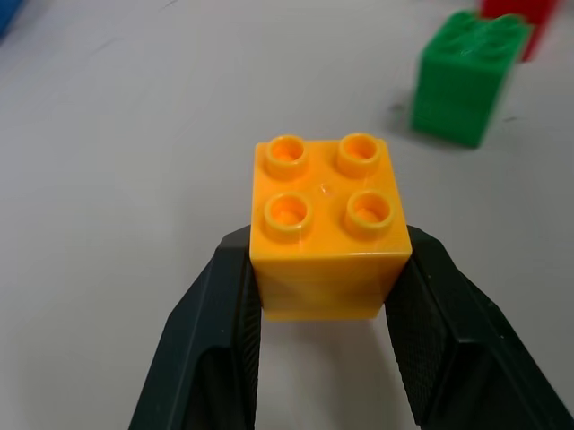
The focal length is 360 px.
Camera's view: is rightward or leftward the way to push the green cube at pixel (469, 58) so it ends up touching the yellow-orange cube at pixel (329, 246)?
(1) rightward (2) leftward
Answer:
(2)
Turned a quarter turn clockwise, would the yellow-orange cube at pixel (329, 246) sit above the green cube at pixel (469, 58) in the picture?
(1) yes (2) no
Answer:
(1)
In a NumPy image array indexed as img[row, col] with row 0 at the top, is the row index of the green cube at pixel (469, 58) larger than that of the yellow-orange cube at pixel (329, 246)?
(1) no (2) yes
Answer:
(1)
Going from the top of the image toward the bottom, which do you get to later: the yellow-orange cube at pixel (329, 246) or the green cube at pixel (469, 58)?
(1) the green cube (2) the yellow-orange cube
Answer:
(2)
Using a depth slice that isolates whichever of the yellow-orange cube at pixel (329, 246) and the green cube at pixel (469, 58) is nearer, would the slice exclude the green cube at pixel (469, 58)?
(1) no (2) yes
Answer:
(2)
